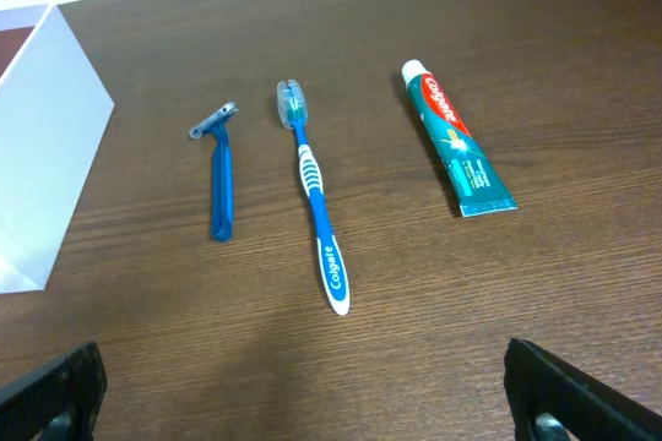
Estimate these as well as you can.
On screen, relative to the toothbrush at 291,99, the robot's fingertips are lower.
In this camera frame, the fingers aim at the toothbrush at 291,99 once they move up.
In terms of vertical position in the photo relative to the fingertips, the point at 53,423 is further down.
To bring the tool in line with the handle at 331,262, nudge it right.
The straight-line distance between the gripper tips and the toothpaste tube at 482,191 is 196 mm.
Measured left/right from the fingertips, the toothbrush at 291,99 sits 4 mm left.
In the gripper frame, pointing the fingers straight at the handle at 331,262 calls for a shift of 21 mm right and 48 mm down.
